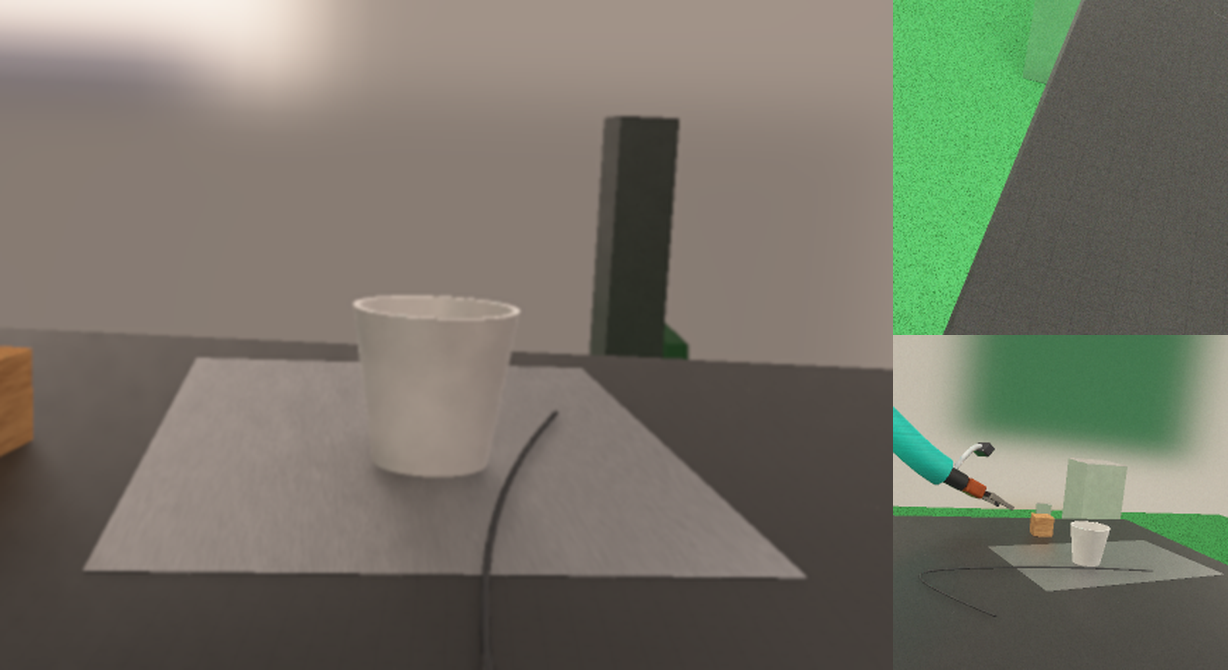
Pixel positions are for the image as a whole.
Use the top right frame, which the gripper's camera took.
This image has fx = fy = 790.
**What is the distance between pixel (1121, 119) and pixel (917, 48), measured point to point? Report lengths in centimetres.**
~161.7 cm

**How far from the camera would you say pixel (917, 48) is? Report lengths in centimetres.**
~186.1 cm

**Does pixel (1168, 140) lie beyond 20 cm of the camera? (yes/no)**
yes

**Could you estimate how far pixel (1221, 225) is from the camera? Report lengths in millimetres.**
~270 mm

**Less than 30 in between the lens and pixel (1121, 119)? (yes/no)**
yes

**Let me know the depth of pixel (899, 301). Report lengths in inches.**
~50.1 in

